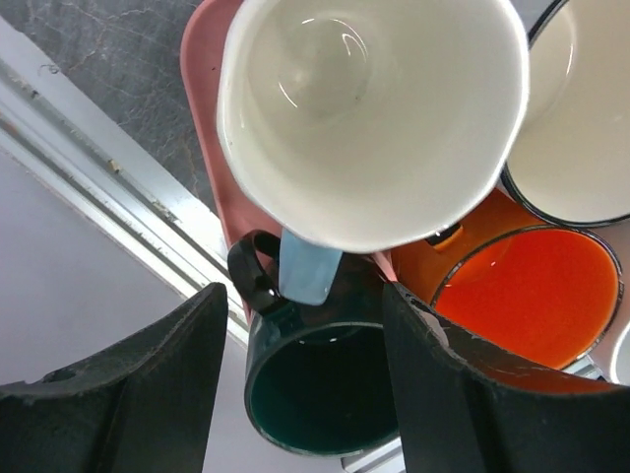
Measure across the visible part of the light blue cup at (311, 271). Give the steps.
Actual size: about 1.9 cm
Endpoints: (282, 262), (333, 279)
Size in the image = sqrt((333 - 282)^2 + (279 - 262)^2) = 54 px
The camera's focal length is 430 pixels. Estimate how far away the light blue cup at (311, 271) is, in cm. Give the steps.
Distance from the camera = focal length * actual size / size in the image = 430 * 1.9 / 54 = 15.1 cm
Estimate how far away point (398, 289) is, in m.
0.135
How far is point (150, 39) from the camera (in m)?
0.198
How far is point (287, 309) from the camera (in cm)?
18.3
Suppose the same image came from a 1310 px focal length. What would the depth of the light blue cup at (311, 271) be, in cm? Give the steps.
Distance from the camera = focal length * actual size / size in the image = 1310 * 1.9 / 54 = 46.1 cm
